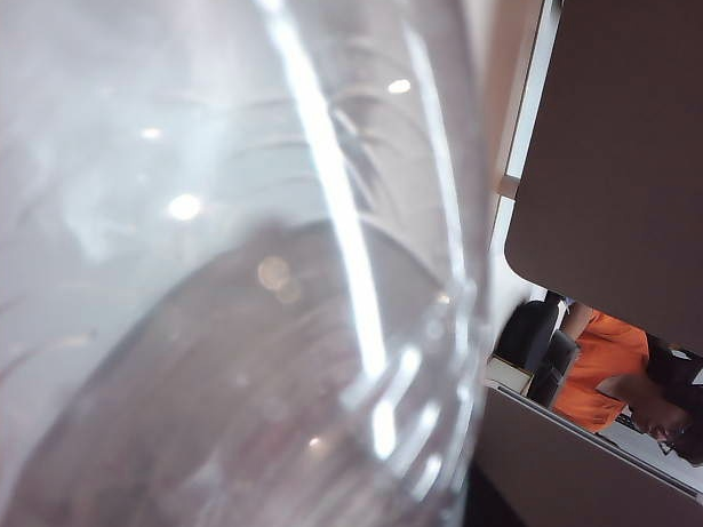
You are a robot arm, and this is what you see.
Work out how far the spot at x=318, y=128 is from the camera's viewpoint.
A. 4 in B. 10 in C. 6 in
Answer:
B
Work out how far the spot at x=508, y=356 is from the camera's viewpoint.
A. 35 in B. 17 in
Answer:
A
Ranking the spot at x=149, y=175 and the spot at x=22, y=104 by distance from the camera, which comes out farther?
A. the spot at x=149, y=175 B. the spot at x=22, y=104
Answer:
A
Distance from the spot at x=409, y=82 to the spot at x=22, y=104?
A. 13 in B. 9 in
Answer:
B
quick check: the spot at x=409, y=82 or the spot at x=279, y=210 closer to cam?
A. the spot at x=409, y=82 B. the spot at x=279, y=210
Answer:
B
